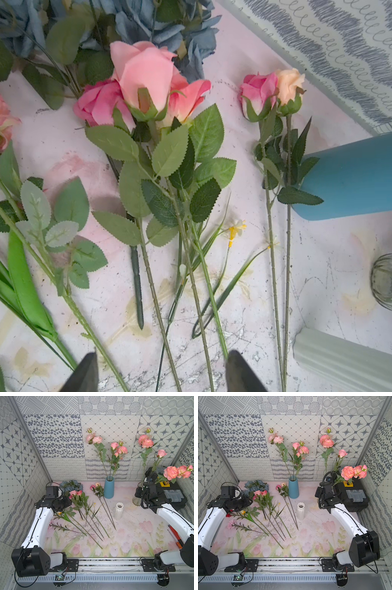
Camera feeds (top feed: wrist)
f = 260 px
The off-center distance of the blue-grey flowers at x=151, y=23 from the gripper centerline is 0.011 m to the left.
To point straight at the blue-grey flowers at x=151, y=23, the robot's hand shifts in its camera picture up.
